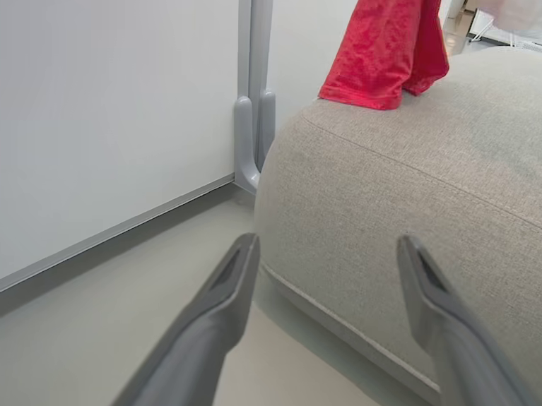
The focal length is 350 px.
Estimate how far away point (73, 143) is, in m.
0.436
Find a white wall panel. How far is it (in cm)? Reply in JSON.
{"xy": [42, 126], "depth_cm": 39.8}
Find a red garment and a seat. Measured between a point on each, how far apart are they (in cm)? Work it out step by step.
Red garment: at (388, 49), depth ≈ 36.5 cm
Seat: at (536, 197), depth ≈ 29.8 cm
Offset in the image plane ≈ 20.1 cm
Depth offset = 36.5 - 29.8 = 6.7 cm
Total distance = √(offset in the image plane² + depth offset²) = √(20.1² + 6.7²) = 21.2 cm
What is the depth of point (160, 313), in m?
0.525
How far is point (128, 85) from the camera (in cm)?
46.0
